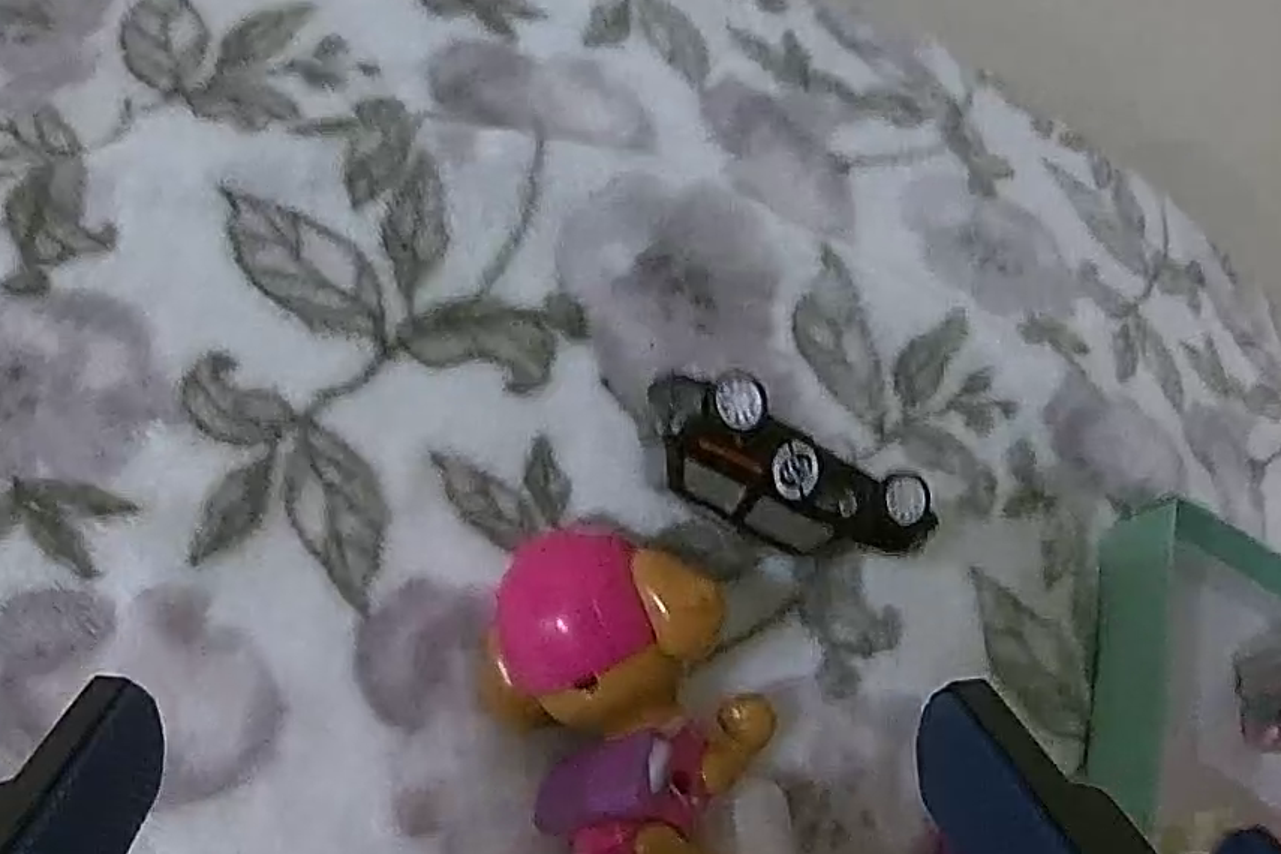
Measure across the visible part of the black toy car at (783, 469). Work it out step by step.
Real size: about 2.4 cm
Endpoints: (748, 531), (805, 434)
Size in pixels = sqrt((805 - 748)^2 + (531 - 434)^2) = 113 px
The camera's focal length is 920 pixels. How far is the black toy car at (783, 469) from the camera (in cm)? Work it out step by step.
Distance = focal length * real size / size in pixels = 920 * 2.4 / 113 = 19.5 cm
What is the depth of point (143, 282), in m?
0.201
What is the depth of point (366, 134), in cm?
22.3
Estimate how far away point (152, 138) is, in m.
0.217
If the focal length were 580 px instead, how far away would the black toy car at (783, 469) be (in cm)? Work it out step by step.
Distance = focal length * real size / size in pixels = 580 * 2.4 / 113 = 12.3 cm
